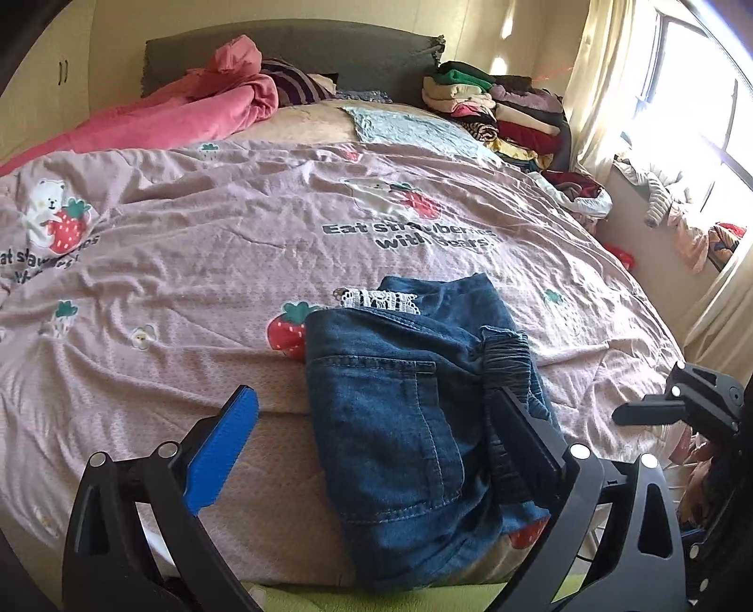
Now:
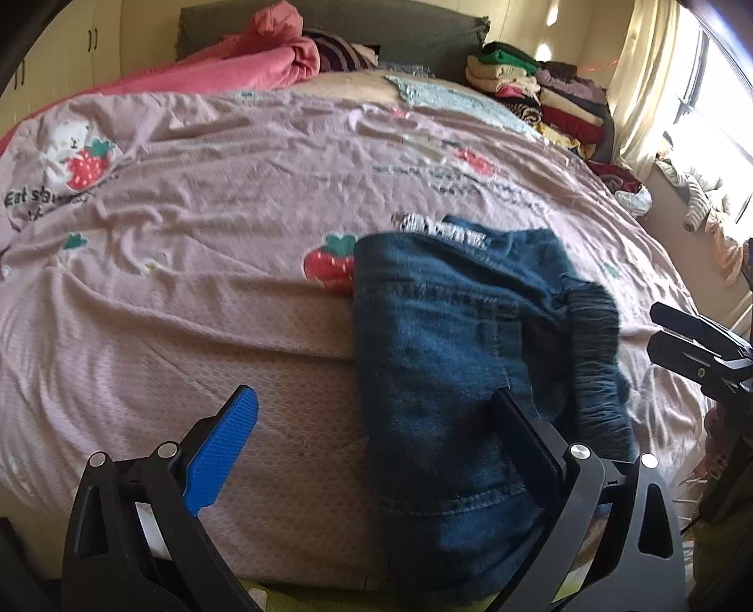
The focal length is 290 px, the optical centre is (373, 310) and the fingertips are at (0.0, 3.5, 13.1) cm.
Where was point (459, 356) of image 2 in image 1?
[385, 409]
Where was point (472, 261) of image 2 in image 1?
[398, 327]
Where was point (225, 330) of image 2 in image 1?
[212, 396]
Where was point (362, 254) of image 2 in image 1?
[309, 331]
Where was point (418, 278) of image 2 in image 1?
[352, 351]
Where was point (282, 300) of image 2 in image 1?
[252, 368]
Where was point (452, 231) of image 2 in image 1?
[385, 298]
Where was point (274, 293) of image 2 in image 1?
[246, 363]
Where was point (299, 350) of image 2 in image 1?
[269, 408]
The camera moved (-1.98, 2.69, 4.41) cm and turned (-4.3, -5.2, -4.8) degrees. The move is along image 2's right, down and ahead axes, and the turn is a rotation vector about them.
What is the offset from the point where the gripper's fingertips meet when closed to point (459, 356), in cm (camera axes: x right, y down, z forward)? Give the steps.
Same point in image 1: (385, 409)
Lens distortion: small
Without the rotation = (385, 409) rotated by (4.3, 5.2, 4.8) degrees = (404, 388)
Disparity in x = 404 - 459 = -55 px
Pixels from centre = 404 - 373 = 31 px
Depth = (focal length * move right - pixels from centre * move ahead) / disparity = (290 * (-1.98) - 31 * 4.41) / (-55) = (-574.2 - 136.71) / (-55) = -710.91 / (-55) = 12.9 cm
Right of the camera: about 4.0 cm
Down from the camera: about 2.1 cm
Offset = (right, down, depth) - fingertips = (4.0, 2.1, 12.9) - (0.0, 3.5, 13.1) = (4.0, -1.4, -0.2) cm
Would the fingertips close on that exact spot? maybe
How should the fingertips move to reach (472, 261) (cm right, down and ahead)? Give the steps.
Same point in image 1: (398, 327)
Lens distortion: too large to triangulate
Depth: about 15.1 cm
Right of the camera: about 5.4 cm
Down from the camera: about -2.7 cm
Offset = (right, down, depth) - fingertips = (5.4, -2.7, 15.1) - (0.0, 3.5, 13.1) = (5.4, -6.2, 2.0) cm
Would the fingertips close on that exact spot? no
